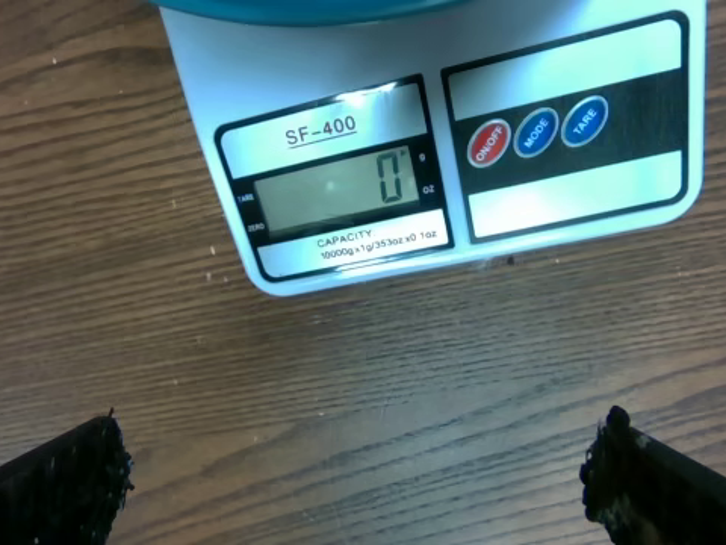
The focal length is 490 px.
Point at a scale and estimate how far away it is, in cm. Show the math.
Position in the image: (457, 167)
Edge pixels: (201, 148), (704, 148)
Size in the image = 704 − 201 = 503 px
Physical size ≈ 15.6 cm
Distance = focal length × physical size / size in the image = 490 × 15.6 / 503 = 15.2 cm
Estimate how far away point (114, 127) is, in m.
0.182
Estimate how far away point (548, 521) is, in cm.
21.0
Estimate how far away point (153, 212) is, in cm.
18.9
